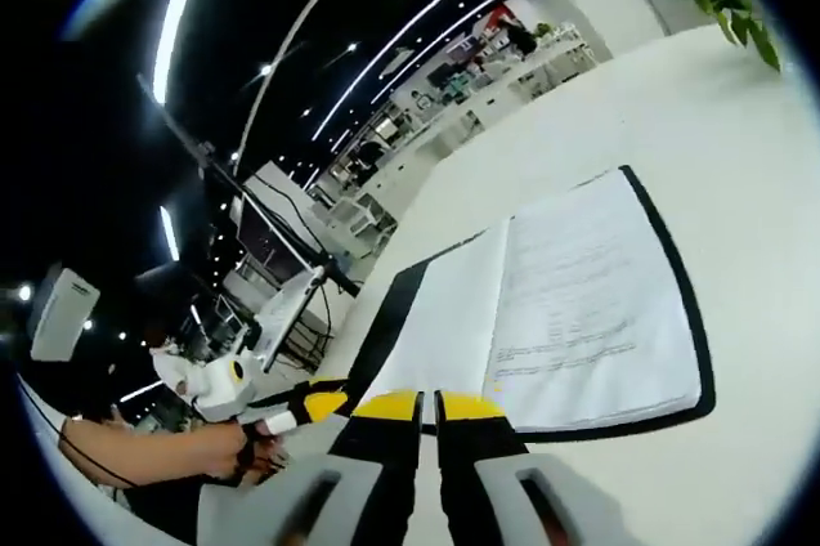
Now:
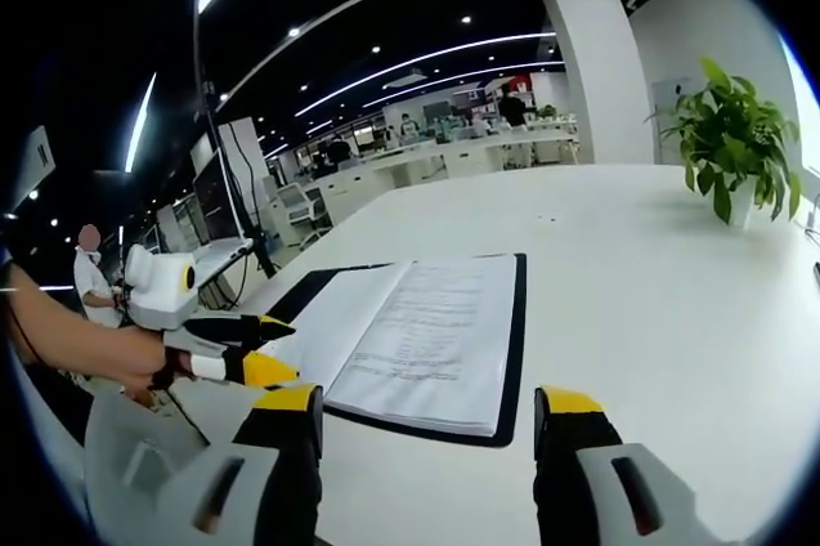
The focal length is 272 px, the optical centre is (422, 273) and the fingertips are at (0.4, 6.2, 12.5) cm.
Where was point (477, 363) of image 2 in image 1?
[652, 315]
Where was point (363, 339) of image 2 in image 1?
[497, 332]
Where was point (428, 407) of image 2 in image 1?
[615, 396]
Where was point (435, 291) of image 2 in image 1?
[554, 243]
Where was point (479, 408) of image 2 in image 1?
[676, 375]
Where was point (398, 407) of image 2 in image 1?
[578, 409]
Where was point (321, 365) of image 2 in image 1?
[458, 382]
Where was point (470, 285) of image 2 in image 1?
[589, 220]
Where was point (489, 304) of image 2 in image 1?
[627, 234]
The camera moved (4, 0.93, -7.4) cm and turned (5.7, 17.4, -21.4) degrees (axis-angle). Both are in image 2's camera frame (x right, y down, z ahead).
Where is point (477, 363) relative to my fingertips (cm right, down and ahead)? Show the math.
Same point in image 1: (652, 315)
Lens distortion: too large to triangulate
Depth: about 25.4 cm
Right of the camera: about 5.4 cm
Down from the camera: about 8.8 cm
Offset = (right, down, depth) - fingertips = (5.4, 8.8, 25.4) - (0.4, 6.2, 12.5) = (5.0, 2.6, 12.9) cm
Between the fingers? no
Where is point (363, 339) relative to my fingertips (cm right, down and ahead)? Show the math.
Same point in image 1: (497, 332)
Lens distortion: small
With the camera's turn undone = (497, 332) rotated by (-5.7, -17.4, 21.4) degrees = (384, 367)
Disparity in y = 367 - 339 = 28 px
Pixels from centre = 367 - 273 = 94 px
Depth = (focal length * move down - pixels from centre * move ahead) / disparity = (272 * 0.93 - 94 * (-7.4)) / 28 = (252.96 - (-695.6)) / 28 = 948.56 / 28 = 33.9 cm
Right of the camera: about -7.6 cm
Down from the camera: about 8.5 cm
Offset = (right, down, depth) - fingertips = (-7.6, 8.5, 33.9) - (0.4, 6.2, 12.5) = (-8.0, 2.3, 21.4) cm
Between the fingers? no
